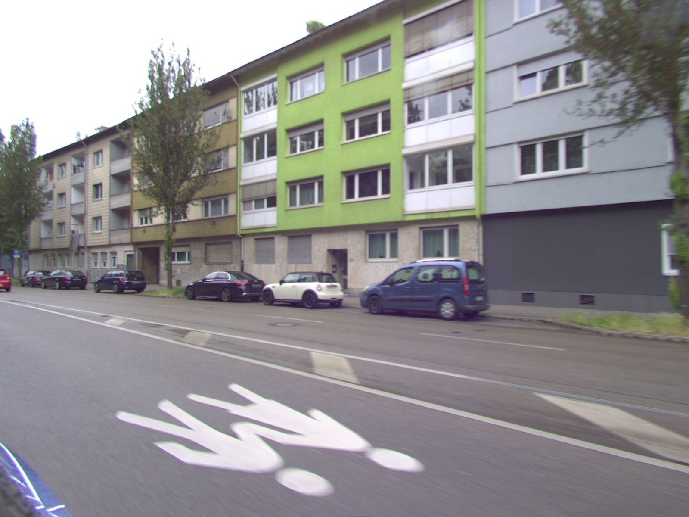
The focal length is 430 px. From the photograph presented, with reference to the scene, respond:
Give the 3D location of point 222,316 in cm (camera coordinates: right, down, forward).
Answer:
(-383, 178, 1373)

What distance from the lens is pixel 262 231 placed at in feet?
82.2

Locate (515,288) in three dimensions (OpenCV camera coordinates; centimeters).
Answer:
(644, 110, 1589)

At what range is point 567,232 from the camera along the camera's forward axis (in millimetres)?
14888

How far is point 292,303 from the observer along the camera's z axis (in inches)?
673

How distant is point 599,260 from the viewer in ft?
46.1

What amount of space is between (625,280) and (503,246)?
13.6 ft

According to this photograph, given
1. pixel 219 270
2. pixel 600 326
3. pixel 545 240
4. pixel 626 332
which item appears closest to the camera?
pixel 626 332

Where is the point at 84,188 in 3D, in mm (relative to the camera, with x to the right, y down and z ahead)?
(-24231, -6402, 41079)

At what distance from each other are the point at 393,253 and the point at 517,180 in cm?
653

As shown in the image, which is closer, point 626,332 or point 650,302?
point 626,332

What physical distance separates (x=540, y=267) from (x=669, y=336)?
277 inches

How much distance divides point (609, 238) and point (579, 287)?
1839 mm

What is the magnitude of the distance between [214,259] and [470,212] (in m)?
18.3

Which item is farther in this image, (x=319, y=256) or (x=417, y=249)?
(x=319, y=256)

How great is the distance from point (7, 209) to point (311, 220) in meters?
33.9

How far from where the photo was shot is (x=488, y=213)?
1636 centimetres

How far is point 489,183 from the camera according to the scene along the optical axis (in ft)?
53.9

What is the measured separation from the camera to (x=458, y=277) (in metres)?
13.9

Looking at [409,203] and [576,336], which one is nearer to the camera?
[576,336]

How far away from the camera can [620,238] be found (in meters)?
13.7

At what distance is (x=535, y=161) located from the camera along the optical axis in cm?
1562

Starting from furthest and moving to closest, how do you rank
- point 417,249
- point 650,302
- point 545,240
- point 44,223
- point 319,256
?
point 44,223
point 319,256
point 417,249
point 545,240
point 650,302
